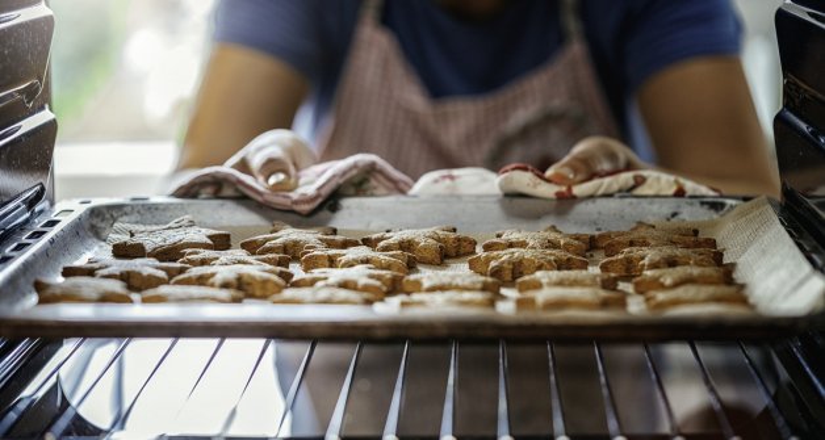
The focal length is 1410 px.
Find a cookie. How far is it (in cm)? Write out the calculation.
Location: (128, 271)
Opposite edges: (63, 269), (188, 268)
Size in the image = √((188 - 63)² + (269 - 268)²) = 125 px
Real size ≈ 7.0 cm
Distance = focal length × real size / size in the image = 1410 × 7.0 / 125 = 79.0 cm
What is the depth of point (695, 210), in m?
0.907
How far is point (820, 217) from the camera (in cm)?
75.1
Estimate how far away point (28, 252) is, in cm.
78.3
